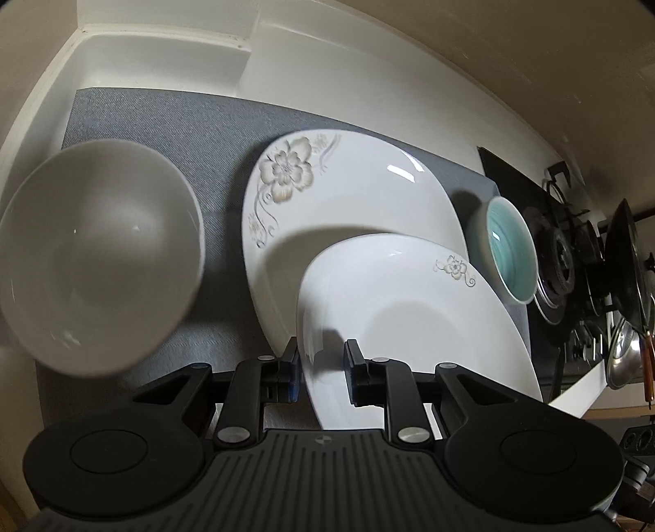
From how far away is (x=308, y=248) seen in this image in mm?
217

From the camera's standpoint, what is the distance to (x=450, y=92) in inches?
14.75

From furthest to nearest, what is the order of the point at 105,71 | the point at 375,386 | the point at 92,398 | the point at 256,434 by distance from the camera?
the point at 105,71 → the point at 92,398 → the point at 375,386 → the point at 256,434

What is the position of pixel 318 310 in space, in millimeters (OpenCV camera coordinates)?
(-4, 19, 160)

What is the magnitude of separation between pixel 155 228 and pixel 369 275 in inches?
5.16

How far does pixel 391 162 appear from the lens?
0.828 feet

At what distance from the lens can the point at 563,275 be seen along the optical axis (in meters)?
0.398

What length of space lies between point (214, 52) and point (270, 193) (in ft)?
0.415

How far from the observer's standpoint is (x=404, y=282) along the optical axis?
205 millimetres

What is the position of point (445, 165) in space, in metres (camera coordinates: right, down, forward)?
(0.138, -0.124, 0.321)

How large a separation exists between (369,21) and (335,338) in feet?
1.156

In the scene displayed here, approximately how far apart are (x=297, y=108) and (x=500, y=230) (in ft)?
0.884

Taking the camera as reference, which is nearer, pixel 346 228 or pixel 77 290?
pixel 77 290

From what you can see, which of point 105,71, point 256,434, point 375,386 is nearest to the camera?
point 256,434

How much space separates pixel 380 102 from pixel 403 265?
0.702 feet

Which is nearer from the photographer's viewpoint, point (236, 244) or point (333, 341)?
point (333, 341)

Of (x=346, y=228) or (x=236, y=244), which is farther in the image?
(x=346, y=228)

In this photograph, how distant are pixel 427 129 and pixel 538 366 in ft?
1.187

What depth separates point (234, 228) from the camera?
0.636 ft

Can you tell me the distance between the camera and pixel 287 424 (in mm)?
182

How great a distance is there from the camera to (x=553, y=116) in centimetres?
39.7

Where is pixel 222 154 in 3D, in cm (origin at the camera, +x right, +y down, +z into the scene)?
(-7.3, -8.5, 19.8)

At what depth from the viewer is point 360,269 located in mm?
188
